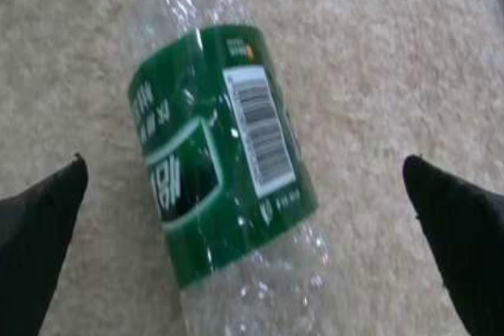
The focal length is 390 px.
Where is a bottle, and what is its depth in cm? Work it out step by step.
Location: (232, 191)
Edge pixels: (159, 214), (309, 178)
Apparent size = sqrt((309 - 159)^2 + (214 - 178)^2) = 154 px
True size: about 5.3 cm
Distance from the camera = focal length * true size / apparent size = 390 * 5.3 / 154 = 13.4 cm
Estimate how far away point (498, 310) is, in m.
0.088
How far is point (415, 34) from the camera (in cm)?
28.4
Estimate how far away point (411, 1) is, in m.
0.293
